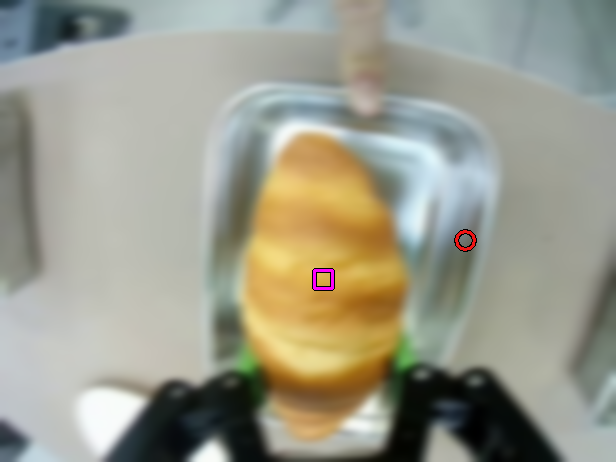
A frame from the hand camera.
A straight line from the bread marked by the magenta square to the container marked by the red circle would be 8.8 centimeters long.
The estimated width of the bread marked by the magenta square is 5.4 centimeters.
